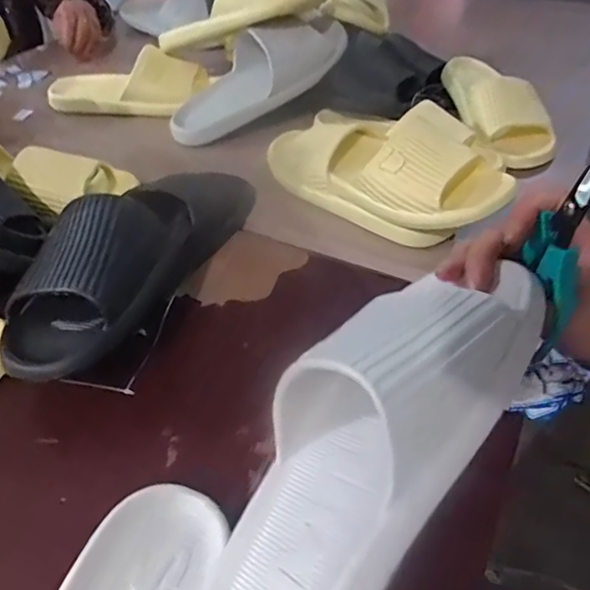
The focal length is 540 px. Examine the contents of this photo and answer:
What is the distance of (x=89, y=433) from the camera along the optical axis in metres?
0.401

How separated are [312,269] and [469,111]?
0.371m

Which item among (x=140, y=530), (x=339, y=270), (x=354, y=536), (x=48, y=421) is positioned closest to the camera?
(x=354, y=536)

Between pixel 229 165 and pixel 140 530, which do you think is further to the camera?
pixel 229 165

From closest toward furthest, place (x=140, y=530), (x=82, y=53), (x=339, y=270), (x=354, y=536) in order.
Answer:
1. (x=354, y=536)
2. (x=140, y=530)
3. (x=339, y=270)
4. (x=82, y=53)

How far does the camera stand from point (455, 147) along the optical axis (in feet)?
1.733

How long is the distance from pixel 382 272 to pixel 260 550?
1.026 feet

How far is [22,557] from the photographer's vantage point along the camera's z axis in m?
0.338

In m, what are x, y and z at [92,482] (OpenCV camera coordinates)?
(-0.140, 0.130, 0.376)

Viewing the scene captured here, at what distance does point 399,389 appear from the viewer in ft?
0.753

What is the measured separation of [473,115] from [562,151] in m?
0.146

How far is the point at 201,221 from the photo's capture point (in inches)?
22.11

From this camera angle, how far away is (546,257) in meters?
0.290

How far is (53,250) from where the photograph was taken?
40.8 centimetres

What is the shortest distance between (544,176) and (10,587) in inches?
25.00

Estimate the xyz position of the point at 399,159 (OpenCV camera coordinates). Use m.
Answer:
(0.097, -0.127, 0.506)

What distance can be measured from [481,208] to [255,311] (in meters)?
0.221

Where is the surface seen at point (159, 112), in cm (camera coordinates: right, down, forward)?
(-18.7, -25.1, 74.6)

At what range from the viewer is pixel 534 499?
1.127 meters

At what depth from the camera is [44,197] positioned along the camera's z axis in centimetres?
55.3

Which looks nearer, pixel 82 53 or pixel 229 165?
pixel 229 165

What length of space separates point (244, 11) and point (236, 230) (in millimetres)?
284

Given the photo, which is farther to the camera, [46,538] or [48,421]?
[48,421]
